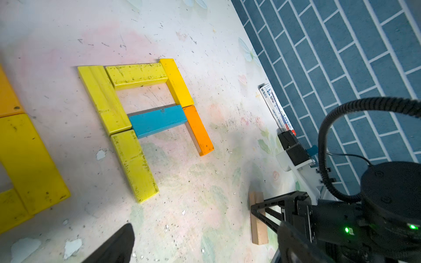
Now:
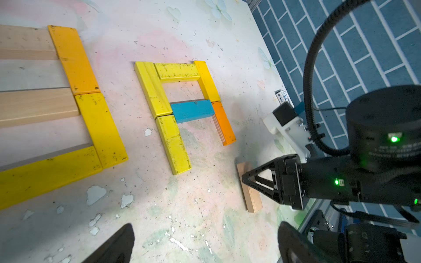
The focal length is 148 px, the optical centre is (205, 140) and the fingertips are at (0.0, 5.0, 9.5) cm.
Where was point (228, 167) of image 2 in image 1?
[206, 181]
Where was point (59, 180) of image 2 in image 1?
out of view
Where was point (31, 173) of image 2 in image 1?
out of view
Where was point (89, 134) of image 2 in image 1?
[7, 173]
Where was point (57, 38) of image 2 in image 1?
out of view
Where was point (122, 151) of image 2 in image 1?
[60, 187]
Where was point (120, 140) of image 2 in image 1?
[56, 173]
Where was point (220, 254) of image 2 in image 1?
out of view
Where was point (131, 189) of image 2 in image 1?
[78, 231]
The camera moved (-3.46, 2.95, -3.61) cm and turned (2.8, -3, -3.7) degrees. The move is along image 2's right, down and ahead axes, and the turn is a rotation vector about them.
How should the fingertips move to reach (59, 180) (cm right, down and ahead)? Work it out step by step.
In image 1: out of view, so can't triangulate
Depth by eye ≈ 15.2 cm
Right of the camera ≈ -15.1 cm
Down from the camera ≈ 3.8 cm
From the fingertips = (right, down, depth) - fingertips = (-15.1, 3.8, 15.2) - (0.0, 5.0, 9.5) = (-15.1, -1.2, 5.7) cm
Between the fingers? no
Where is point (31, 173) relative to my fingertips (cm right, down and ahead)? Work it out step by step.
In image 1: out of view, so can't triangulate
Depth by eye ≈ 14.3 cm
Right of the camera ≈ -16.9 cm
Down from the camera ≈ 3.0 cm
From the fingertips = (right, down, depth) - fingertips = (-16.9, 3.0, 14.3) - (0.0, 5.0, 9.5) = (-16.9, -2.0, 4.8) cm
Between the fingers? no
